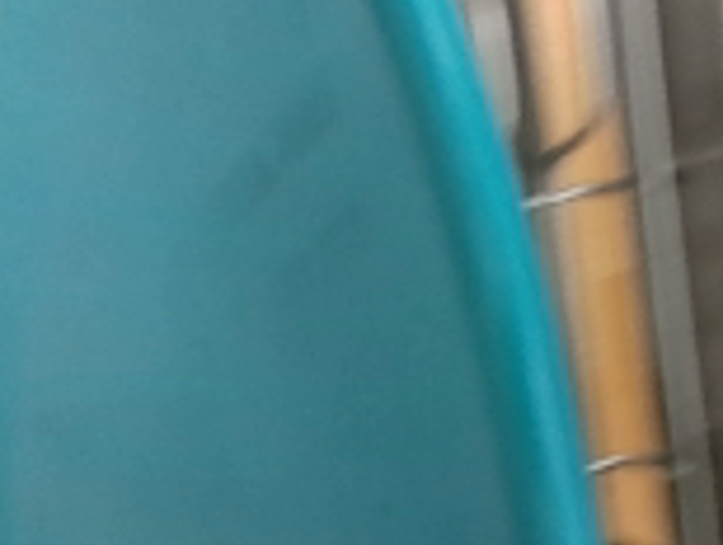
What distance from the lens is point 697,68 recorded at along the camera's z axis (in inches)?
14.37

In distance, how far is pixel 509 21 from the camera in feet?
1.218

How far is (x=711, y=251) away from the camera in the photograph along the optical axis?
14.72 inches

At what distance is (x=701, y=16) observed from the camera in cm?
36.1

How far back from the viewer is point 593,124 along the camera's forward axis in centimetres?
37.8

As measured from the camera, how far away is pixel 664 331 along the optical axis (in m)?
0.389
